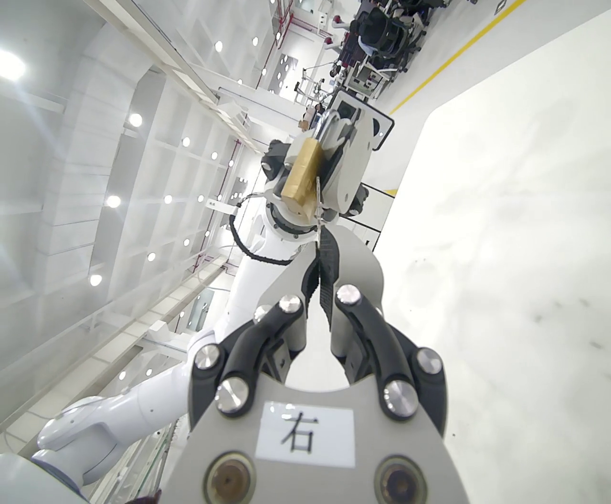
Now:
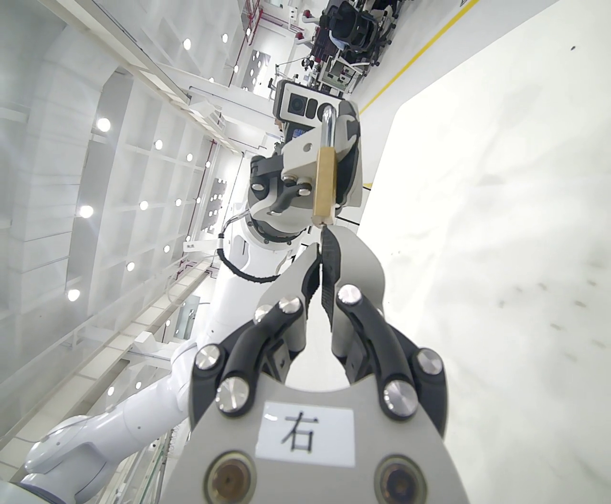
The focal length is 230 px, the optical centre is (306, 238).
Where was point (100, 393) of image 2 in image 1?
[111, 377]
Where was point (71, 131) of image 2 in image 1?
[105, 124]
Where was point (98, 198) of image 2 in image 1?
[126, 189]
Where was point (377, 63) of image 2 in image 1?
[405, 69]
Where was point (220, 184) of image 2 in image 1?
[241, 183]
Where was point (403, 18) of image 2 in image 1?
[434, 26]
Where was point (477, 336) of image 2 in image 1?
[502, 350]
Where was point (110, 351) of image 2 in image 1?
[126, 336]
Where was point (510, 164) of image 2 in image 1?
[546, 179]
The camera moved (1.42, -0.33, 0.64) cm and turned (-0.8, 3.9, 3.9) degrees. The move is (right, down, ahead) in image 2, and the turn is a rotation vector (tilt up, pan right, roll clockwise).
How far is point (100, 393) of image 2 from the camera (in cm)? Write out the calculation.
In image 1: (111, 377)
Lens distortion: too large to triangulate
Estimated depth ~ 342.7 cm
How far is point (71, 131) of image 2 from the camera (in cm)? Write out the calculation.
In image 1: (105, 124)
Lens distortion: too large to triangulate
Estimated depth ~ 251.4 cm
